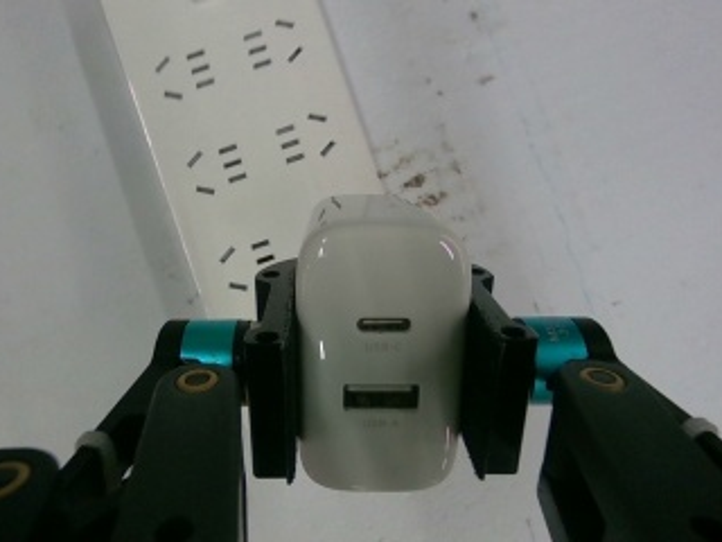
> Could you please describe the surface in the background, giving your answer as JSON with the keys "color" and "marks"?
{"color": "pale grey-white", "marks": "brownish specks and smudges"}
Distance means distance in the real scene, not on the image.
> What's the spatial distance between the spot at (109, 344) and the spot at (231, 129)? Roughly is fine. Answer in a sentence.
The direct distance between the spot at (109, 344) and the spot at (231, 129) works out to 115 mm.
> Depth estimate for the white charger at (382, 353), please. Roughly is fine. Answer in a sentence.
From where the picture was taken, the white charger at (382, 353) is about 86 mm away.
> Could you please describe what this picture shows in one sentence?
A black gripper with teal parts is holding a white charger with USB-C and USB-A ports, with a white power strip on a pale surface behind it.
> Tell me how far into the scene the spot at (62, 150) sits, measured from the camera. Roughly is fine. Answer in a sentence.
From the lens, the spot at (62, 150) is about 218 mm away.
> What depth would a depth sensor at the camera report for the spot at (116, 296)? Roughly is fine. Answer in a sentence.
The scene depth at the spot at (116, 296) is 220 mm.
